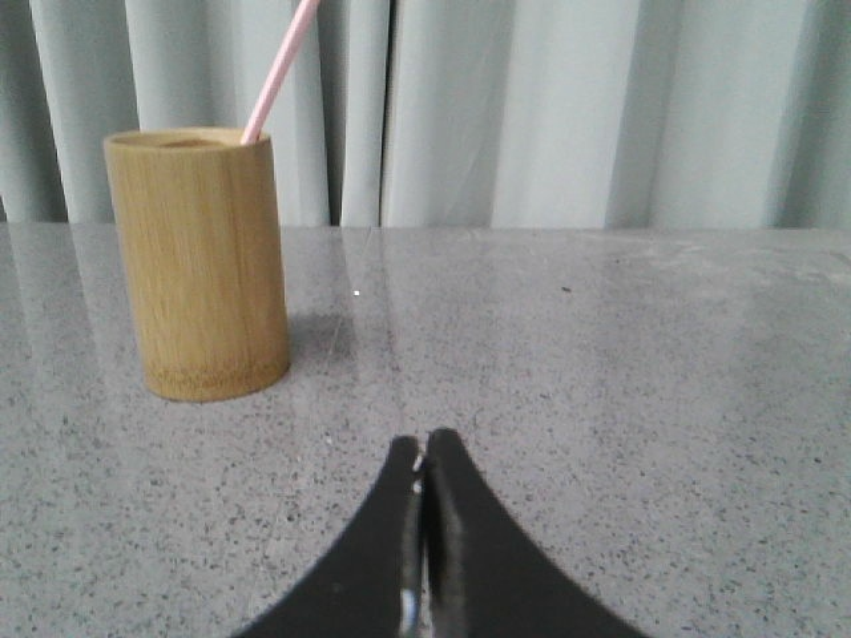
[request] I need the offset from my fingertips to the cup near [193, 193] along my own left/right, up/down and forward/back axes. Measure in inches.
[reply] 4.3 inches to the left, 0.5 inches up and 7.8 inches forward
